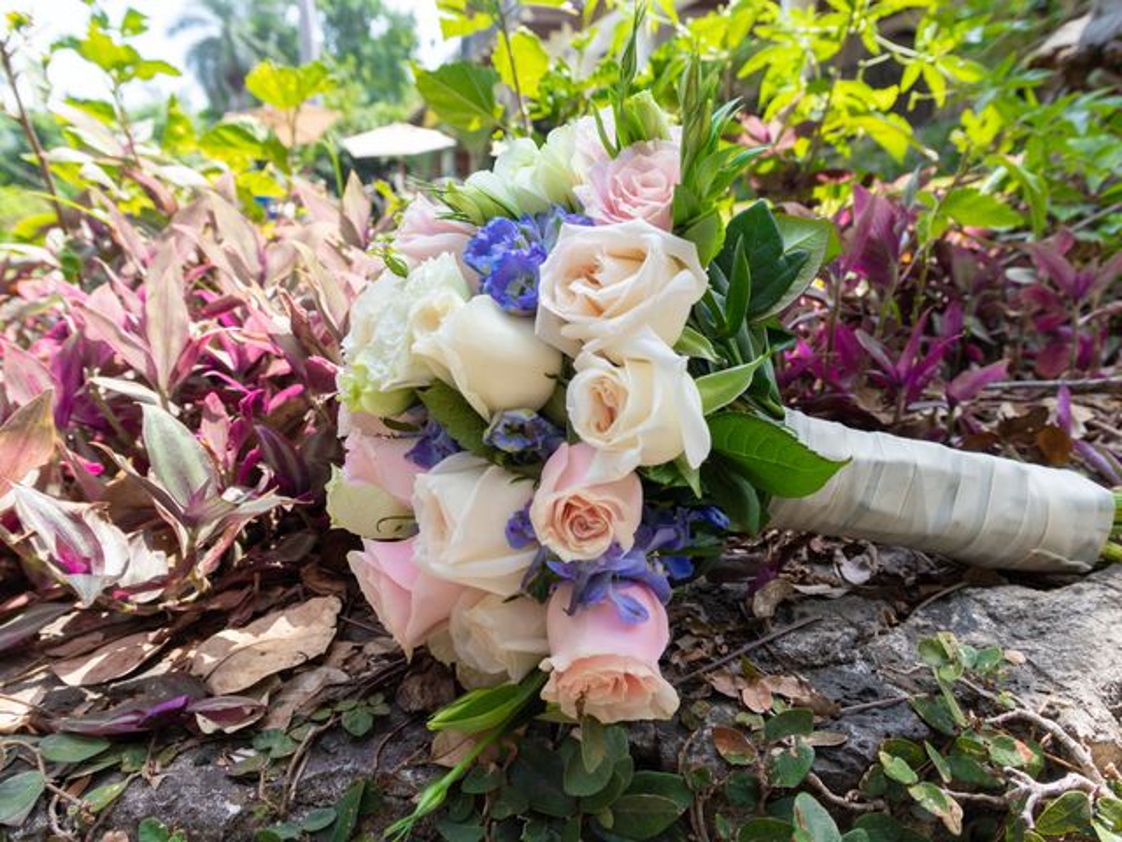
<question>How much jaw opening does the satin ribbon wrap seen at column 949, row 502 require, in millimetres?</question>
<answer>around 44 millimetres</answer>
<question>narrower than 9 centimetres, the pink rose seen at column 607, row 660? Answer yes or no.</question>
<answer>yes</answer>
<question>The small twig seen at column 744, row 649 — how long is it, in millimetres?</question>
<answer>around 68 millimetres</answer>
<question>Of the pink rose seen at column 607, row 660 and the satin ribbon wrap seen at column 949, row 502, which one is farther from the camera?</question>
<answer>the satin ribbon wrap</answer>
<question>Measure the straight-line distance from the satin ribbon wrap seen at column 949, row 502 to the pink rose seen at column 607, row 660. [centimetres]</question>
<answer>around 19.0 centimetres</answer>
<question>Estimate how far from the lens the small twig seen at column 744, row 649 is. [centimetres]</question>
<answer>around 38.7 centimetres</answer>
